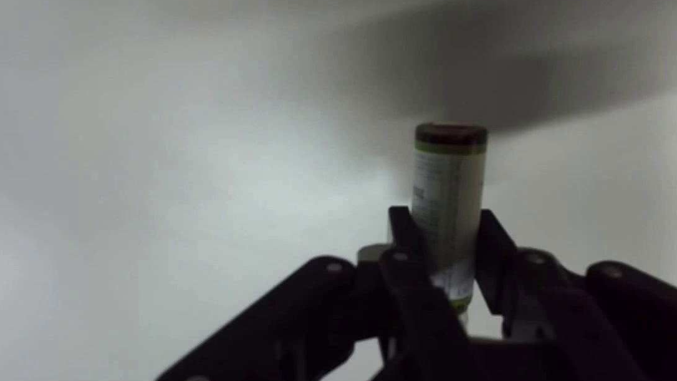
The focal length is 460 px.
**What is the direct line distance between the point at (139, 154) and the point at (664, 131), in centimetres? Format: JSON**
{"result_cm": 26.9}

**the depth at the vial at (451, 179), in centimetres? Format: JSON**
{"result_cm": 14.9}

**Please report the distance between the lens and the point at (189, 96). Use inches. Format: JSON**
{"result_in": 9.2}

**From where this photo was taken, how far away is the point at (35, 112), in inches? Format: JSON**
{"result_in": 9.5}

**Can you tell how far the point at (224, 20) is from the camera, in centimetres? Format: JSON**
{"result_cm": 22.1}

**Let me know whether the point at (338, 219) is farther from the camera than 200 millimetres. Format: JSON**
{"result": true}

